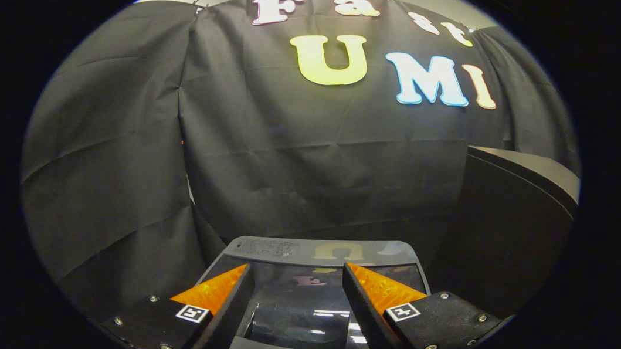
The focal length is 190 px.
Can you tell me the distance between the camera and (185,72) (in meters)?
0.550

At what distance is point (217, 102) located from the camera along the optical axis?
0.614m

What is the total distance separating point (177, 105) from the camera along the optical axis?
1.809 feet

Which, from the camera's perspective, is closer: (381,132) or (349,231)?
(381,132)

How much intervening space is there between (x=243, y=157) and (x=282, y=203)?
25.4 cm

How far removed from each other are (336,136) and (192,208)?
0.631 metres

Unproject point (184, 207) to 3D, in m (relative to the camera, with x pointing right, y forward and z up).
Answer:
(-0.453, 0.574, -0.128)

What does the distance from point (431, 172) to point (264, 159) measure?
69.4 centimetres

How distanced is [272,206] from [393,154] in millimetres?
543

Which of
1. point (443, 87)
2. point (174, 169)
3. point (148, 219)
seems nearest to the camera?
point (148, 219)

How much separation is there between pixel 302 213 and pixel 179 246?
51.0 cm

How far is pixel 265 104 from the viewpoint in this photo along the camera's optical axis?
0.664 meters

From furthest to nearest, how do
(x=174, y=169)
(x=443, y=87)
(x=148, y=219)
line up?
(x=443, y=87)
(x=174, y=169)
(x=148, y=219)

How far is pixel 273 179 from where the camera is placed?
723mm

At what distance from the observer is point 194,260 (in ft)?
1.825

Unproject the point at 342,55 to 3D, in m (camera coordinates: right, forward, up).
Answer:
(0.137, 0.651, 0.577)

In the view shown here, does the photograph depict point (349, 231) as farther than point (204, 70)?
Yes

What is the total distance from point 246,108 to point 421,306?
0.752 metres

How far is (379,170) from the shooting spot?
74.4 cm

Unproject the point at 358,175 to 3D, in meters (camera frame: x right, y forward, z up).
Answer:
(0.191, 0.748, -0.001)

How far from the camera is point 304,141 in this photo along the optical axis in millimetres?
708

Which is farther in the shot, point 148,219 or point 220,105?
point 220,105

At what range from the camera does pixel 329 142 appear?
71.9cm
